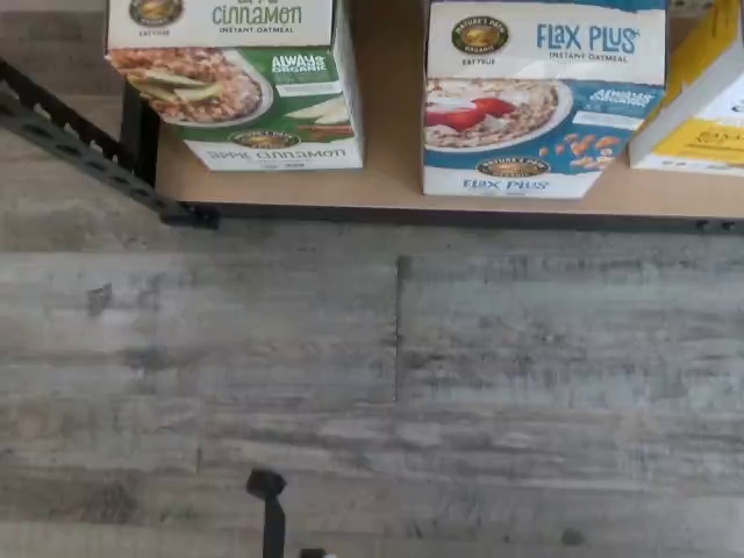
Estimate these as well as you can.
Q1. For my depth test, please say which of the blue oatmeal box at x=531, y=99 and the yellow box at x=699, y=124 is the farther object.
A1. yellow box

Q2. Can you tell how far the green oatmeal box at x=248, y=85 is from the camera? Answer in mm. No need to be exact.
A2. 408

